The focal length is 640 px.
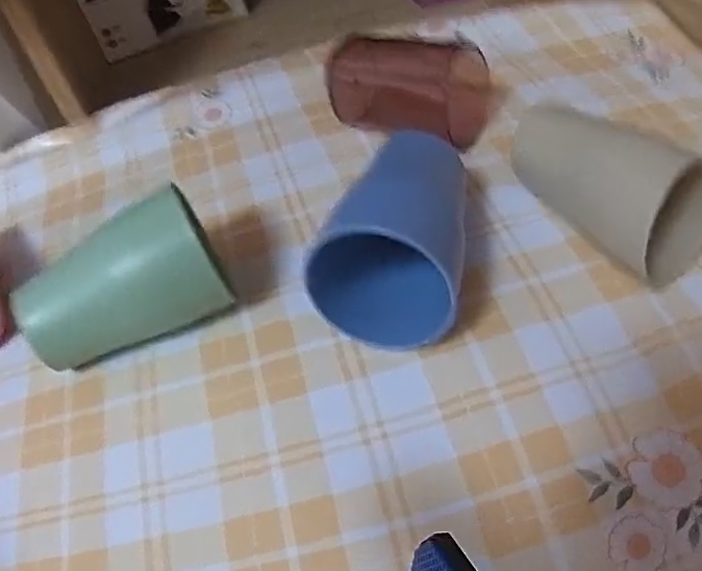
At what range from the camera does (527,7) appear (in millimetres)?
539

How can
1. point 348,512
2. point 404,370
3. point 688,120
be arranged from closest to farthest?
point 348,512, point 404,370, point 688,120

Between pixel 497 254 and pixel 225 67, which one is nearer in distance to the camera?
pixel 497 254

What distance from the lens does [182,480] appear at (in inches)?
10.91

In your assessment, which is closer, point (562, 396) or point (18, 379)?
point (562, 396)

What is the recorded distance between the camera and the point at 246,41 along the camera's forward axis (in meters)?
0.64

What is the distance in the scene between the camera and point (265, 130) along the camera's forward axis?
46.8cm

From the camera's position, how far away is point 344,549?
24.6cm

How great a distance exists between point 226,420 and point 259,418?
1.6 centimetres

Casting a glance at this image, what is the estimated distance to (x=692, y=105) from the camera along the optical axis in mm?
429

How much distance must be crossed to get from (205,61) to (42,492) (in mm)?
482

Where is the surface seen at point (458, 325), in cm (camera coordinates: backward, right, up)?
(-31.8, 5.4, -1.9)

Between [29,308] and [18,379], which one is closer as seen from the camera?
[29,308]

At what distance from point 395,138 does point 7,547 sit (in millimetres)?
293

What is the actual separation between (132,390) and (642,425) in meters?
0.25

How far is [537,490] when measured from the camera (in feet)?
0.83

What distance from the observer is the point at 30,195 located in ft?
1.53

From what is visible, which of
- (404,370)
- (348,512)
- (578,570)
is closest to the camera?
(578,570)

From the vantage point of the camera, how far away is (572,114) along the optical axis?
0.33 m

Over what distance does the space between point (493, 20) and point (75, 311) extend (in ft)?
1.43

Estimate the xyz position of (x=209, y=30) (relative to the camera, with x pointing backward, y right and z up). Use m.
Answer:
(-0.682, -0.143, 0.293)

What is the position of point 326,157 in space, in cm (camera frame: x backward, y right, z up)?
(-43.0, -1.4, 8.6)

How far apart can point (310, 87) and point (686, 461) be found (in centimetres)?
38.2
